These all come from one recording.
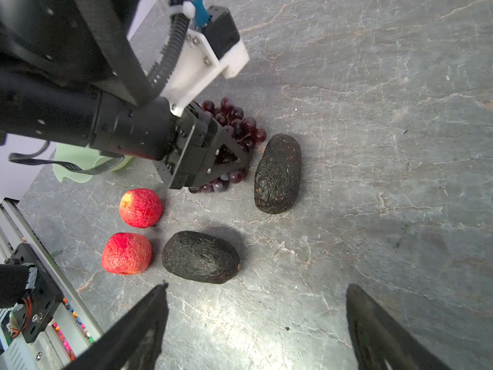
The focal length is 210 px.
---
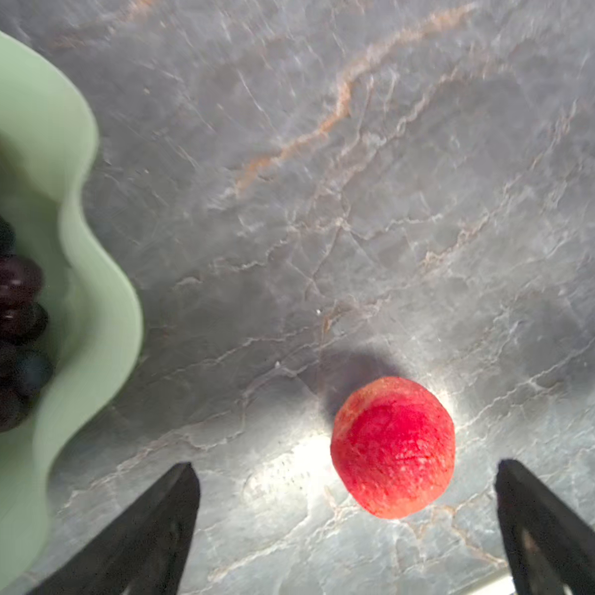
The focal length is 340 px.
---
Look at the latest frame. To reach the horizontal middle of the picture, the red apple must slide left.
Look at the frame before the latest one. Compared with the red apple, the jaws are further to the right in the image.
